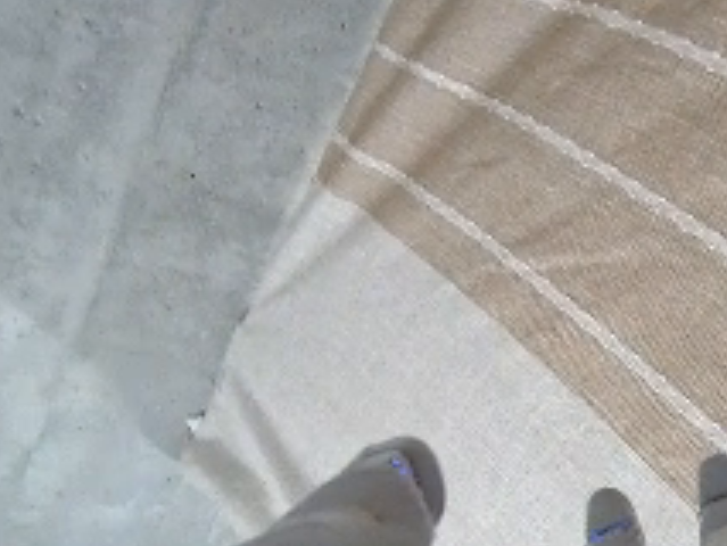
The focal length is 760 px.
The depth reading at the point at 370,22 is 98.4 cm.
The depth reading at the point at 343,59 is 99.0 cm.
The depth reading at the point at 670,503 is 53.9 cm.
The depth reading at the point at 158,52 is 90.2 cm.
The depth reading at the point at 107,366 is 103.9 cm.
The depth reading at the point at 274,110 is 98.5 cm.
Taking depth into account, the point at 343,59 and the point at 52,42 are 29.0 cm apart.
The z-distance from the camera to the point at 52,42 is 85.9 cm.
